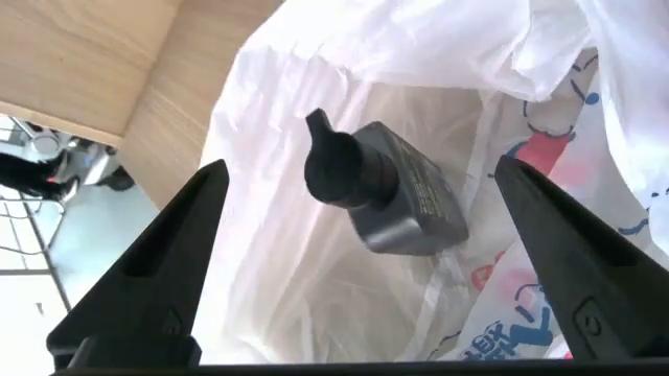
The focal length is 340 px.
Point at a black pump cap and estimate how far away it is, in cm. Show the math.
Position in the image: (351, 179)
Edges: (319, 200), (360, 143)
Size in the image = √((360 − 319)² + (200 − 143)²) = 70 px
Physical size ≈ 3.0 cm
Depth = focal length × physical size ÷ size in the image = 340 × 3.0 ÷ 70 = 14.6 cm
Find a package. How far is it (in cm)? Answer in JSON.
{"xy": [470, 73], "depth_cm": 21.1}
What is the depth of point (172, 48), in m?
0.515
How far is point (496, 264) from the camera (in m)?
0.204
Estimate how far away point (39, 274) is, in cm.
214.8
